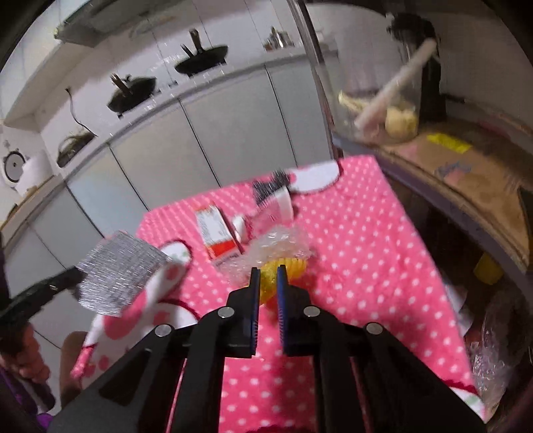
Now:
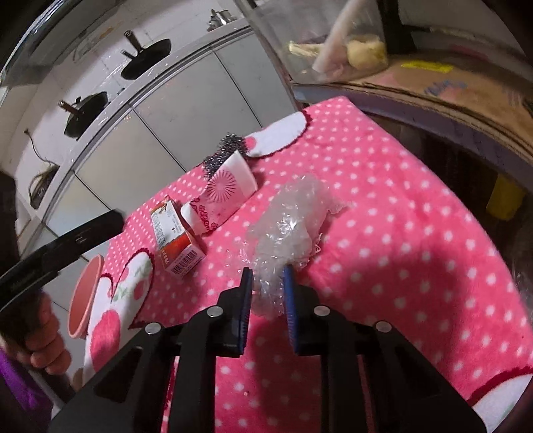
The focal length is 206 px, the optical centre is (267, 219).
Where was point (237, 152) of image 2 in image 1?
[284, 186]
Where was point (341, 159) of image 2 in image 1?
[359, 212]
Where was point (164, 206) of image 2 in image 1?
[210, 210]
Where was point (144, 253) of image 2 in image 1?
[181, 243]
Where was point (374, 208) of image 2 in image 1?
[372, 253]
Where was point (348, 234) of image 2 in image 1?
[350, 266]
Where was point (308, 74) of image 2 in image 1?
[348, 126]
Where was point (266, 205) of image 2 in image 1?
[296, 233]
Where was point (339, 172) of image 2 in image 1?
[354, 222]
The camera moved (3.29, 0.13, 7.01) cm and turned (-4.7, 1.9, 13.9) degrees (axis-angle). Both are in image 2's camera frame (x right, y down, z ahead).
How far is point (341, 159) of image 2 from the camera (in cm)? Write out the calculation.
In image 1: (359, 212)
Lens distortion: too large to triangulate
Estimated depth ~ 19.2 cm
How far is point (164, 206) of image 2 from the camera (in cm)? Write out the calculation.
In image 1: (210, 210)
Lens distortion: too large to triangulate
Estimated depth ~ 25.5 cm
